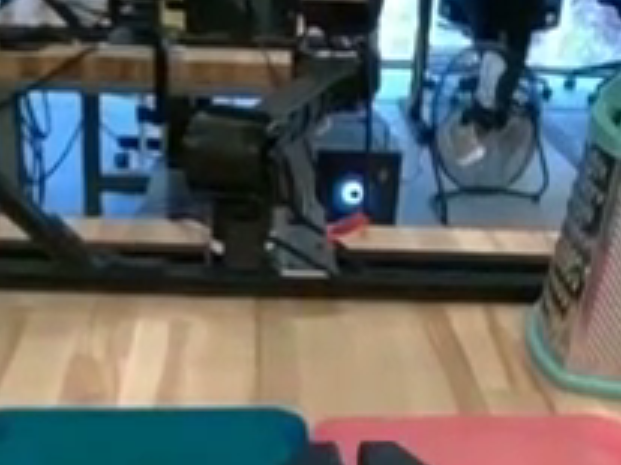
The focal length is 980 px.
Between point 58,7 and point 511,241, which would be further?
point 58,7

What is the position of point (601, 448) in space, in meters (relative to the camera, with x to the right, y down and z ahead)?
(0.168, 0.125, 0.561)

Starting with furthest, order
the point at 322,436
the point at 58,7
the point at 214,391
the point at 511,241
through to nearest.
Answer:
the point at 58,7 > the point at 511,241 > the point at 214,391 > the point at 322,436

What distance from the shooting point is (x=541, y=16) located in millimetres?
3854

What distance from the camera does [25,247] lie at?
863mm

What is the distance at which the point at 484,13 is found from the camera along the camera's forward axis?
3.88m

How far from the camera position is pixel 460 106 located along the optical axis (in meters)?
3.63

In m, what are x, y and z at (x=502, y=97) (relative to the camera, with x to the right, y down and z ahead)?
(0.688, -0.479, 3.614)

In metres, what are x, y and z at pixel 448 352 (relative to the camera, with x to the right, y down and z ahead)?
(0.108, 0.095, 0.769)

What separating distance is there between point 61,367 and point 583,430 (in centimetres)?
37.4

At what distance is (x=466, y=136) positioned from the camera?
3604 mm

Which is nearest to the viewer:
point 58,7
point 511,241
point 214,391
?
point 214,391

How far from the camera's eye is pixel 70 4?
6.835 feet

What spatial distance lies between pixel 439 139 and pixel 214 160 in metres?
2.88

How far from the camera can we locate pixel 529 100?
3697 mm

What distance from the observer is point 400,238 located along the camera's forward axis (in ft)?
3.19

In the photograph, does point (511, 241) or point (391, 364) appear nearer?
point (391, 364)

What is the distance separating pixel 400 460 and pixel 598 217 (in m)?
0.64

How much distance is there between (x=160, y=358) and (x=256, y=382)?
3.14 inches

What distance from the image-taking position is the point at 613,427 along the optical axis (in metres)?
0.56

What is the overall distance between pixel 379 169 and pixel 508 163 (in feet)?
4.00

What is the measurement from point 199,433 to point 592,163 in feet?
1.17
